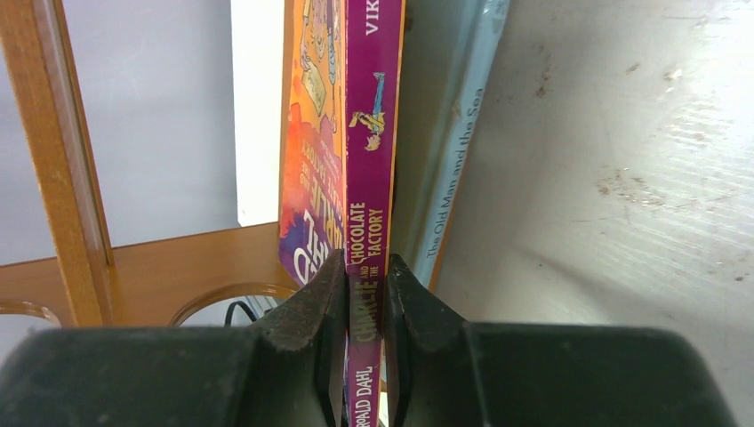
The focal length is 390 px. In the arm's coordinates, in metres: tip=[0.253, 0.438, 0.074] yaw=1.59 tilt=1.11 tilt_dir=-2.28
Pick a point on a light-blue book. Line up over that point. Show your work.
Light-blue book: at (453, 30)
Where the gripper would land: (421, 247)
Gap right in the image ≈ 0.018 m
Gap up in the image ≈ 0.082 m
Image right, in the arm's axes = (cos(yaw), sin(yaw)) = (cos(1.59), sin(1.59)) = (-0.019, 1.000)
Image up, in the arm's axes = (-sin(yaw), cos(yaw)) = (-1.000, -0.019)
Move = gap right × image right + gap up × image up = 0.018 × (-0.019, 1.000) + 0.082 × (-1.000, -0.019) = (-0.082, 0.016) m
Goal = tip + move = (0.253, 0.438) + (-0.082, 0.016) = (0.171, 0.454) m
Distance to move = √((-0.082)² + 0.016²) = 0.084 m
Lined up already (within 0.02 m)? 0.084 ≥ 0.02, so no
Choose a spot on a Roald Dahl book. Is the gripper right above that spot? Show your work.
Roald Dahl book: at (344, 160)
Where the gripper would land: (421, 247)
Gap right in the image ≈ 0.031 m (measured in the arm's xy plane; from this camera angle, the point appears left of the landing spot)
Gap up in the image ≈ 0.042 m
Image right, in the arm's axes = (cos(yaw), sin(yaw)) = (cos(1.59), sin(1.59)) = (-0.019, 1.000)
Image up, in the arm's axes = (-sin(yaw), cos(yaw)) = (-1.000, -0.019)
Move = gap right × image right + gap up × image up = 0.031 × (-0.019, 1.000) + 0.042 × (-1.000, -0.019) = (-0.043, 0.030) m
Goal = tip + move = (0.253, 0.438) + (-0.043, 0.030) = (0.210, 0.468) m
Distance to move = √((-0.043)² + 0.030²) = 0.052 m
Lined up (within 0.02 m)? 0.052 ≥ 0.02, so no
